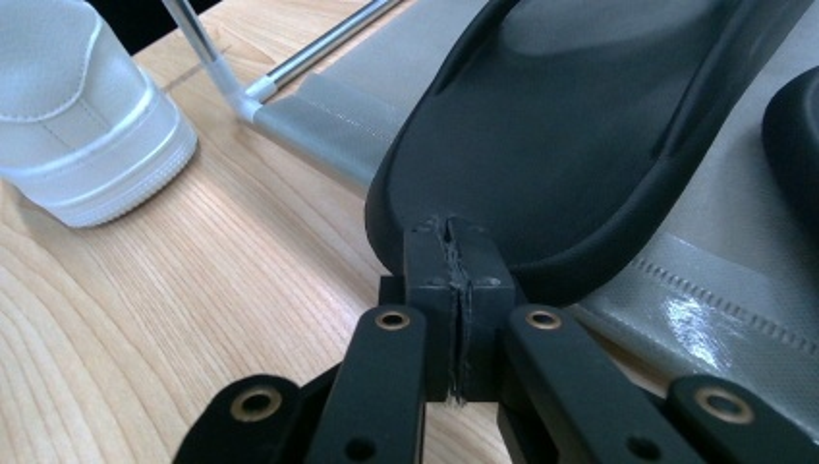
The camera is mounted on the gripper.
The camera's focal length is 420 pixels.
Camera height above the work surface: 130 millimeters
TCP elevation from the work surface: 34 millimeters
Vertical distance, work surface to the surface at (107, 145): 35 millimeters
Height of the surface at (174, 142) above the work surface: 16 millimeters
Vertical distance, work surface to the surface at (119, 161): 27 millimeters
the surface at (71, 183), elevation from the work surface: 29 millimeters
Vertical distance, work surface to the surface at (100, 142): 37 millimeters
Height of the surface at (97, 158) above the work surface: 33 millimeters
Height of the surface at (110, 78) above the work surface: 53 millimeters
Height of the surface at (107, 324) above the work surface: 0 millimeters
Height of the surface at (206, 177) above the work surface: 0 millimeters
